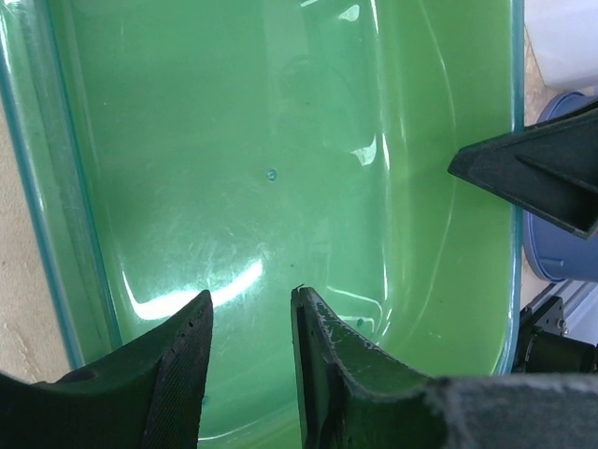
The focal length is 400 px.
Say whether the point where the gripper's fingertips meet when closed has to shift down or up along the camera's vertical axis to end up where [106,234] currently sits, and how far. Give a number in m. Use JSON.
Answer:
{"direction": "up", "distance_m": 0.022}

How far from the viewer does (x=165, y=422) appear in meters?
0.077

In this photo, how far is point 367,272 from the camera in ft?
0.985

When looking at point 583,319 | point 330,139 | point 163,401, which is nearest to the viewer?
point 163,401

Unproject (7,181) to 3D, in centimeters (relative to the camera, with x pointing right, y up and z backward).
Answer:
(-12.4, 1.9, -16.4)

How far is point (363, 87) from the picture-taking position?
0.281m

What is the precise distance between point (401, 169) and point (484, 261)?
0.291ft

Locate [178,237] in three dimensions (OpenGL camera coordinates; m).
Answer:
(-0.063, -0.007, -0.207)

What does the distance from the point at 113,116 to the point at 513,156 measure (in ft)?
0.701

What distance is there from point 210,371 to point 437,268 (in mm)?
187

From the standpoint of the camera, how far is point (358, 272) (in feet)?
0.966

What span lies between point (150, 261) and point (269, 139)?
3.82 inches

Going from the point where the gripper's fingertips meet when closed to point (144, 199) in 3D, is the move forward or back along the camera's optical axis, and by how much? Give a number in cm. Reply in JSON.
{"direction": "forward", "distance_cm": 4.8}

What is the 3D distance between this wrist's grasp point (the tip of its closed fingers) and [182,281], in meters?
0.079

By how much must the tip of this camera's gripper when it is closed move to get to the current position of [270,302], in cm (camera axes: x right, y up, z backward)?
(-0.3, -2.2, -9.9)

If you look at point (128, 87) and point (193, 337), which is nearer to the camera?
point (193, 337)

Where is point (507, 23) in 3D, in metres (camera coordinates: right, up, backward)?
(0.124, 0.119, -0.243)

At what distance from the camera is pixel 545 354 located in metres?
0.466

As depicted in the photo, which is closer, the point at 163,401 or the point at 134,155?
the point at 163,401

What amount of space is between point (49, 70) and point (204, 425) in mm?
194

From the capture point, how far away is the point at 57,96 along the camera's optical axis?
16.6 cm

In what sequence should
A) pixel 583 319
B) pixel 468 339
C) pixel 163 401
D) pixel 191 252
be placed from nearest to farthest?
pixel 163 401, pixel 191 252, pixel 468 339, pixel 583 319

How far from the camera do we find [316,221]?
265 mm

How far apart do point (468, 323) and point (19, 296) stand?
0.940ft

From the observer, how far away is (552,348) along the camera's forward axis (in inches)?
18.35

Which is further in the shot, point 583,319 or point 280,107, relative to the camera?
point 583,319

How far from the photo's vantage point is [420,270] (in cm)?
32.1
